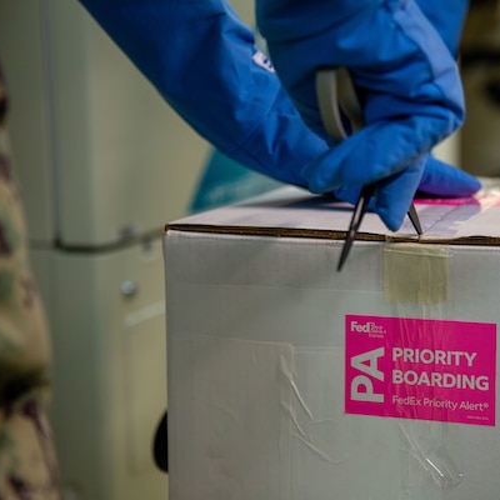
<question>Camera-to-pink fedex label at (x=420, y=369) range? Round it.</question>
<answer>Around 1.2m</answer>
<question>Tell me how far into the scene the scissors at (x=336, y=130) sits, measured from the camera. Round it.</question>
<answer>Around 1.1m</answer>
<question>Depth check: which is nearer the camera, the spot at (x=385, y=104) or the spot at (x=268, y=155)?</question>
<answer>The spot at (x=385, y=104)</answer>
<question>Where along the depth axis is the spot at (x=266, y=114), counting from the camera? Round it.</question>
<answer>Around 1.3m</answer>
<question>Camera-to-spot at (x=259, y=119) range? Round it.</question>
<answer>Around 1.3m</answer>
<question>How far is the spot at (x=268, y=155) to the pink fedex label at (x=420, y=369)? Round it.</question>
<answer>Around 0.3m</answer>
